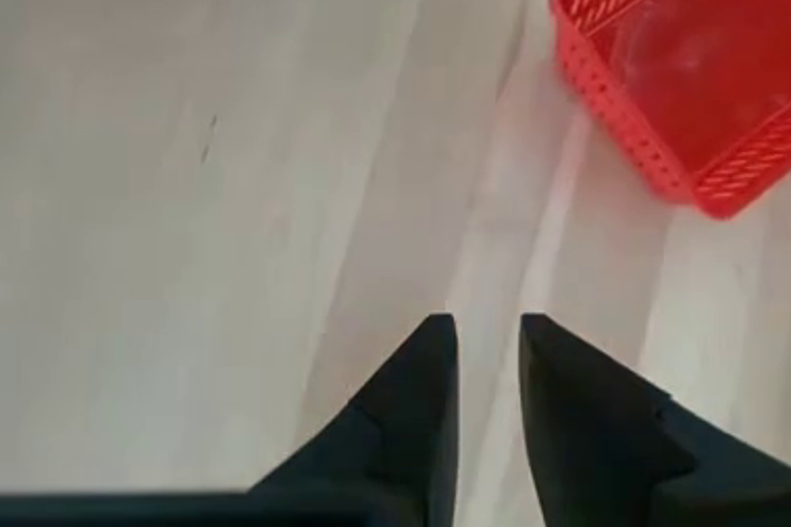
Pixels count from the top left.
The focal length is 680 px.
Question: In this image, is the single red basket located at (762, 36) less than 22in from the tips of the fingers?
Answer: Yes.

